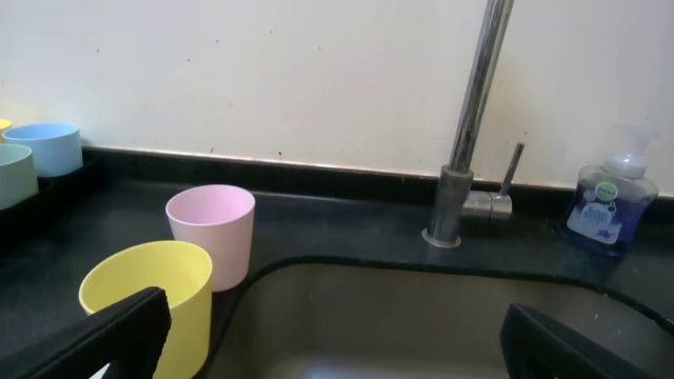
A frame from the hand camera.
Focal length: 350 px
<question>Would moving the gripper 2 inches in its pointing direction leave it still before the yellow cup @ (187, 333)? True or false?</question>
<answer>True</answer>
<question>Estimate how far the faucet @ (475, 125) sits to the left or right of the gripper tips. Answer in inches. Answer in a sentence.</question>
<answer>The TCP must translate sideways to align with the faucet @ (475, 125), by 5.8 inches right.</answer>
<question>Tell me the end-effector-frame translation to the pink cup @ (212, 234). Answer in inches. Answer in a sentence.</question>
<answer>The gripper should go 4.2 inches left, 3.7 inches down and 6.4 inches forward.</answer>
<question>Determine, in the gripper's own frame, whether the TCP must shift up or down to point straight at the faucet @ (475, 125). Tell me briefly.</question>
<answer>Move down.</answer>
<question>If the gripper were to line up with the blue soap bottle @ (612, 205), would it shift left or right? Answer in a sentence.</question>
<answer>The blue soap bottle @ (612, 205) is positioned to the gripper's right.</answer>
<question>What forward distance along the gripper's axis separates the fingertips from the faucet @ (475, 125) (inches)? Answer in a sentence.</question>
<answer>The forward offset of the faucet @ (475, 125) from the gripper's fingertips along the gripper's axis is 11.7 inches.</answer>
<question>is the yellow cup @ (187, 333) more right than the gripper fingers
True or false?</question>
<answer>False</answer>
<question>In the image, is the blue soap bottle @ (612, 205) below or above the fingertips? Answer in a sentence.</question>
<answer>The blue soap bottle @ (612, 205) appears above the fingertips in the image.</answer>
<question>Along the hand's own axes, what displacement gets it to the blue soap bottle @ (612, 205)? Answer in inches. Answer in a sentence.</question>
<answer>It's 12.7 inches right, 5.2 inches down and 11.1 inches forward in the gripper's frame.</answer>
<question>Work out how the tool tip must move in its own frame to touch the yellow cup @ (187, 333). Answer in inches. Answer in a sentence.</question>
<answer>Move the gripper 3.8 inches left, 4.4 inches down and 3.1 inches forward.</answer>
